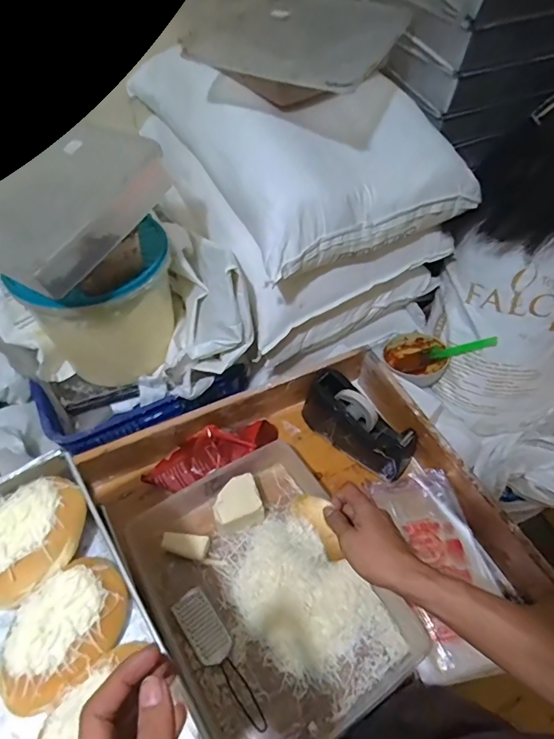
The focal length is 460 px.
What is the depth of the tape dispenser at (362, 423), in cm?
78.6
